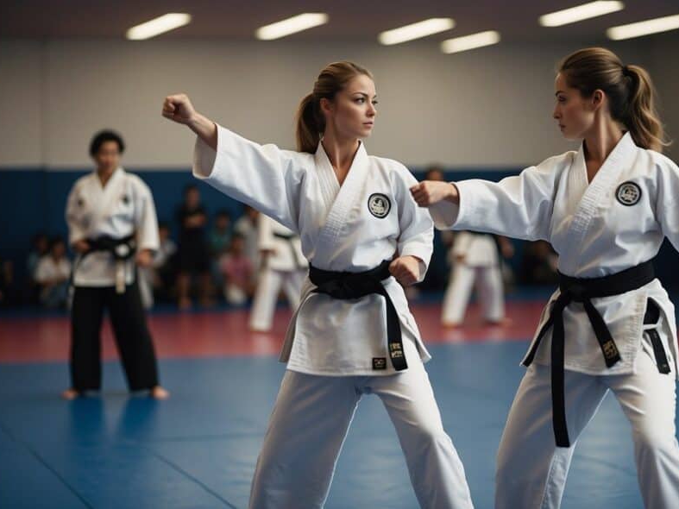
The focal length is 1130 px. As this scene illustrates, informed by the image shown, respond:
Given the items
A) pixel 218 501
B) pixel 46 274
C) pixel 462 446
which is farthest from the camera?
pixel 46 274

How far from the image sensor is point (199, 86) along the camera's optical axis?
15.8m

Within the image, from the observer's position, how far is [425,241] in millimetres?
3480

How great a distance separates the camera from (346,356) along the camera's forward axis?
3.37m

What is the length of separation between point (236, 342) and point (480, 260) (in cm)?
256

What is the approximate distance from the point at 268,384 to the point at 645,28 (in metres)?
9.63

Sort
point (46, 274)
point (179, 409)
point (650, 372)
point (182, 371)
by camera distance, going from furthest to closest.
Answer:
1. point (46, 274)
2. point (182, 371)
3. point (179, 409)
4. point (650, 372)

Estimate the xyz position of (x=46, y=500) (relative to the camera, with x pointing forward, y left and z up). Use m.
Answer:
(4.39, 1.13, -0.95)

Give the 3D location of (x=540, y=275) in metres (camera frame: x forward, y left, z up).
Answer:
(16.57, -2.96, -0.31)

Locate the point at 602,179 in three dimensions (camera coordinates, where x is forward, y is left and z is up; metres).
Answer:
(3.21, -0.75, 0.22)

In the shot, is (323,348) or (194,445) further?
(194,445)

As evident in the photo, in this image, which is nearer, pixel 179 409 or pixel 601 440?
pixel 601 440

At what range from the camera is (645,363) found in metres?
3.10

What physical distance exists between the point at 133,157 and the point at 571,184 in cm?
1284

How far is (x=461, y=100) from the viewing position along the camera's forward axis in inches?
664

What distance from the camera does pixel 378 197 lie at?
3.45 metres

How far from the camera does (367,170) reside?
3.50m

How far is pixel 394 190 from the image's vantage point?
137 inches

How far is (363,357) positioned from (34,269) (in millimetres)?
11865

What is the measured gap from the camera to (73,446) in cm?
543

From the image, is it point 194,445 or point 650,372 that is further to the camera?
point 194,445

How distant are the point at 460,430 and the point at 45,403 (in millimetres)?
2591

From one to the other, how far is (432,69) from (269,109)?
8.50ft
